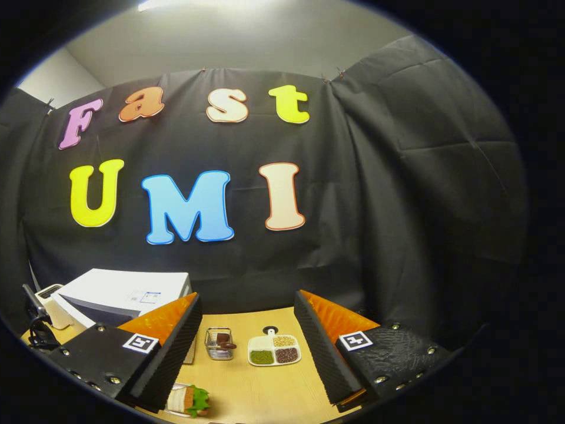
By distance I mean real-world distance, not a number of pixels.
The segment joining point (365, 261) and point (150, 290) has a length of 33.4 inches.
The camera is separated from point (150, 290) by 15.2 inches.
The range from the camera to point (155, 282) is 17.5 inches.
Taking depth into account, point (289, 304) and point (305, 254) are 10.6 inches apart.
The photo places point (289, 304) at a depth of 30.1 inches.
In camera coordinates, point (305, 254) has a depth of 31.6 inches.
Of the two, point (212, 125) and point (365, 261), the farther is point (365, 261).
The vector from point (212, 125) to point (231, 203) has a length of 15.3 inches.
